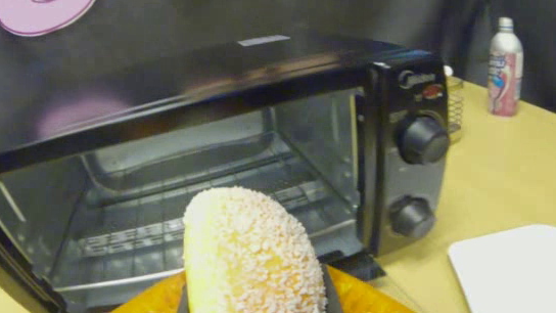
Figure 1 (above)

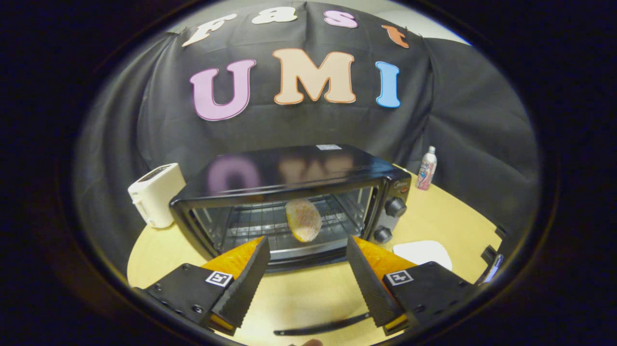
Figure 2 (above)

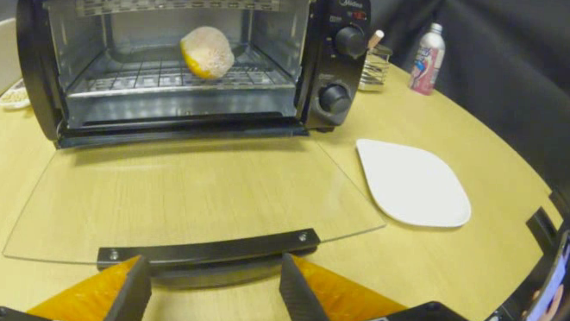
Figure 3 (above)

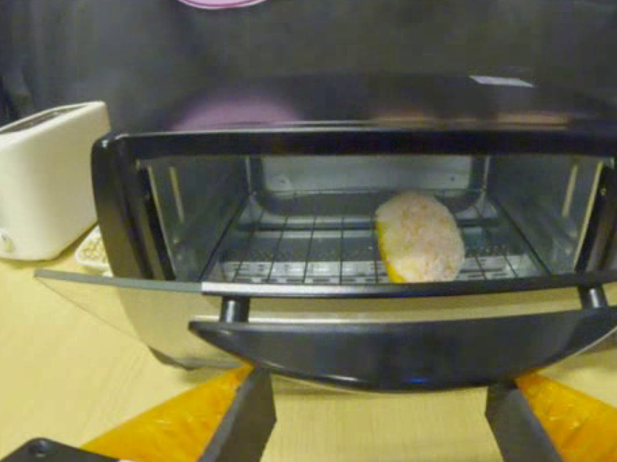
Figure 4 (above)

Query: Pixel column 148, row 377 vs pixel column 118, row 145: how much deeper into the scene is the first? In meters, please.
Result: 0.10 m
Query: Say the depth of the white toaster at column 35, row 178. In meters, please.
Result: 0.43 m
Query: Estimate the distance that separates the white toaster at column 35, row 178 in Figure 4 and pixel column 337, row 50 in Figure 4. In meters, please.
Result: 0.49 m
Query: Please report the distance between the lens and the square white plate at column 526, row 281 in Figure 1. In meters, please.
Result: 0.20 m
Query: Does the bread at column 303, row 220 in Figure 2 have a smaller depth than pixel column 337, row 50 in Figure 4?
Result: Yes
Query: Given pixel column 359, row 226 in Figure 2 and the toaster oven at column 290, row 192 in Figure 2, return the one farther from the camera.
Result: Pixel column 359, row 226 in Figure 2
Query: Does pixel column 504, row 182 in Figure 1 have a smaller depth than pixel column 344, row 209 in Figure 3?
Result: No
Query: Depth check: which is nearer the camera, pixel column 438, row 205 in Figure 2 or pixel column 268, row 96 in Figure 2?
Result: Pixel column 438, row 205 in Figure 2
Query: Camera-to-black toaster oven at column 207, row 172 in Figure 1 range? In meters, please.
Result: 0.37 m
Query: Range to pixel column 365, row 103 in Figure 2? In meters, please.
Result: 0.62 m
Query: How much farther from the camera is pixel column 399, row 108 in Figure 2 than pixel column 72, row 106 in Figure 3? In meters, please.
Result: 0.44 m
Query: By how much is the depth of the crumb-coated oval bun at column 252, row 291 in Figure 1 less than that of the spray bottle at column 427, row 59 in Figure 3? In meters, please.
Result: 0.45 m
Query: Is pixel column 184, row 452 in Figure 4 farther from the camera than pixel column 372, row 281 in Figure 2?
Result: Yes
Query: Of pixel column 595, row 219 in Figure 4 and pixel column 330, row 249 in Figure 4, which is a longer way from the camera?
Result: Pixel column 330, row 249 in Figure 4
